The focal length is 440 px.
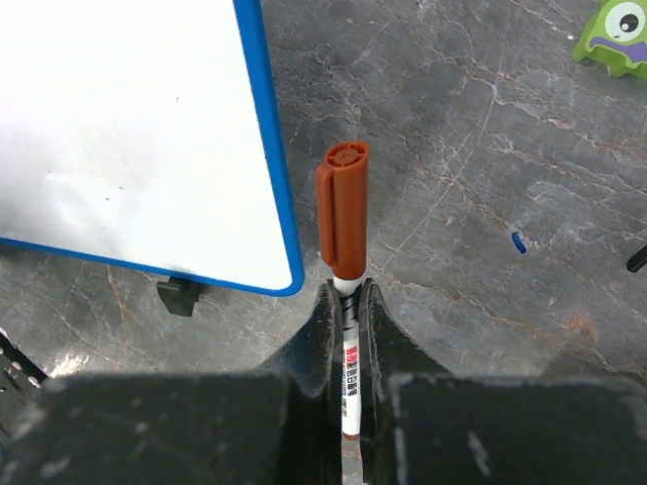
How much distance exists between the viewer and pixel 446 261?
0.794ft

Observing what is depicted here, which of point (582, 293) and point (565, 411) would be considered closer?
point (565, 411)

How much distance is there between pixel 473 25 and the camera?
0.728 feet

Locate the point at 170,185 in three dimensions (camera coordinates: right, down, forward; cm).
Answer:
(-6.4, -2.4, 18.9)

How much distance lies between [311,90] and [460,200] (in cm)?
10.3

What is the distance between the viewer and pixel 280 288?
0.745 feet

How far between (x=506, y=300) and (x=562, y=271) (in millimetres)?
34

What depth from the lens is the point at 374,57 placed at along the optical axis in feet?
0.769

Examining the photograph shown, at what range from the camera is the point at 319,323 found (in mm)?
102

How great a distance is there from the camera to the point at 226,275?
0.235 meters

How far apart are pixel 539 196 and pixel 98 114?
20.9cm

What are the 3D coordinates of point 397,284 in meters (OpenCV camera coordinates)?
(0.043, 0.024, 0.249)

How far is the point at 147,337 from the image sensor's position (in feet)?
0.944

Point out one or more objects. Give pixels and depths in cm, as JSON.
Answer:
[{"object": "whiteboard", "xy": [84, 121], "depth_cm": 17.5}, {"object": "marker", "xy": [343, 221], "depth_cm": 11.6}]

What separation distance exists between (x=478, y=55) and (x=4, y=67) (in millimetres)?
207

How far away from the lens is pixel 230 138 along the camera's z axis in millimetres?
156

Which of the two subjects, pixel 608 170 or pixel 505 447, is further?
pixel 608 170

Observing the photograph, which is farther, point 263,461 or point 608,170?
point 608,170
